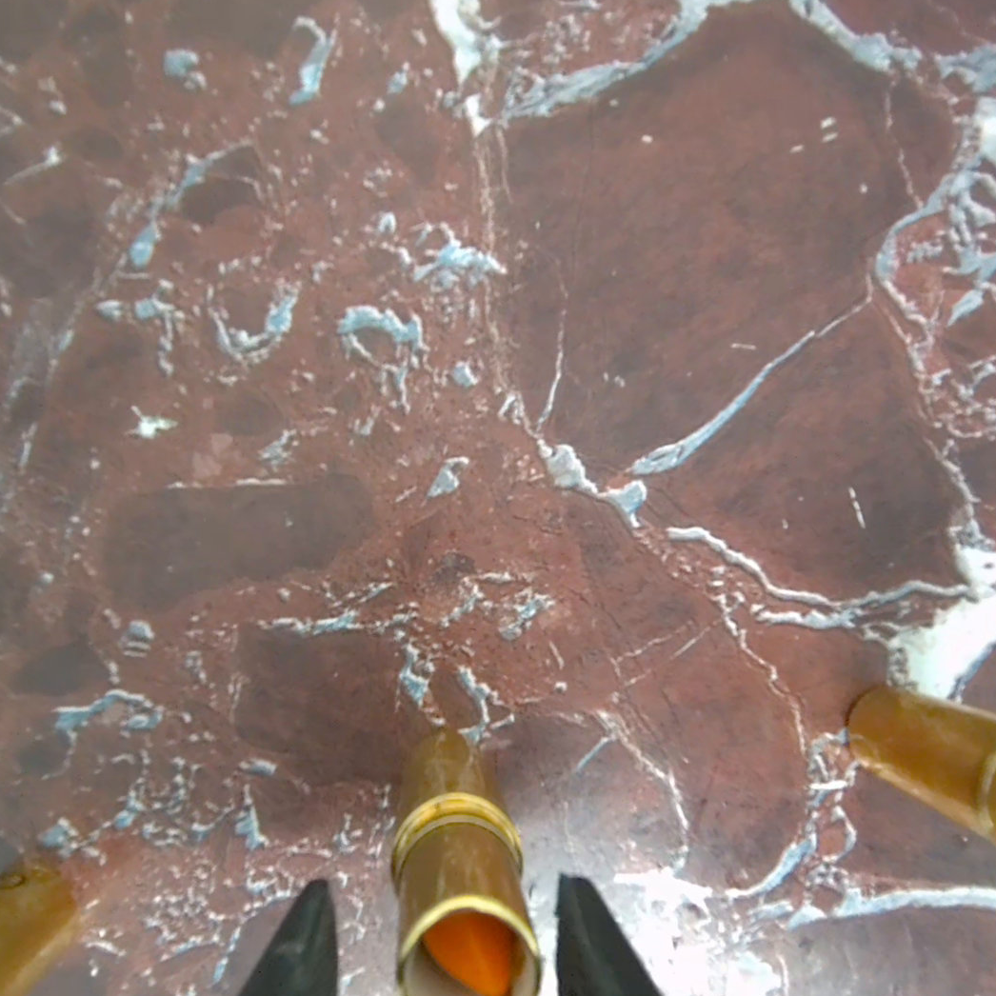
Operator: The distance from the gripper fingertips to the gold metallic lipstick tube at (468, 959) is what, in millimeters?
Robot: 22 millimeters from the fingertips.
